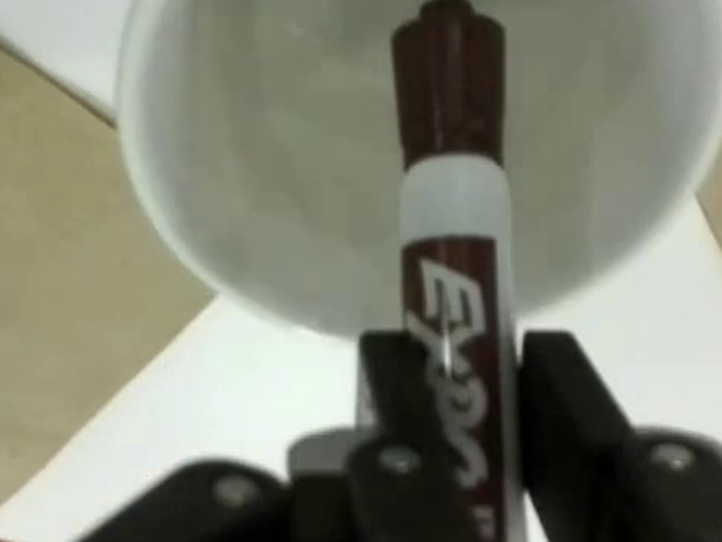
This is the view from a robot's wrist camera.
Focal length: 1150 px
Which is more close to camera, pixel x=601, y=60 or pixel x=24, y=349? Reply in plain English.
Of pixel x=601, y=60 and pixel x=24, y=349, the shallower in depth is pixel x=601, y=60.
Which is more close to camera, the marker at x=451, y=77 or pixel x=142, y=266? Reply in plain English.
Of the marker at x=451, y=77 and pixel x=142, y=266, the shallower in depth is the marker at x=451, y=77.
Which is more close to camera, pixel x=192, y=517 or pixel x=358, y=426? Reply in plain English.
Of pixel x=192, y=517 and pixel x=358, y=426, the shallower in depth is pixel x=192, y=517.
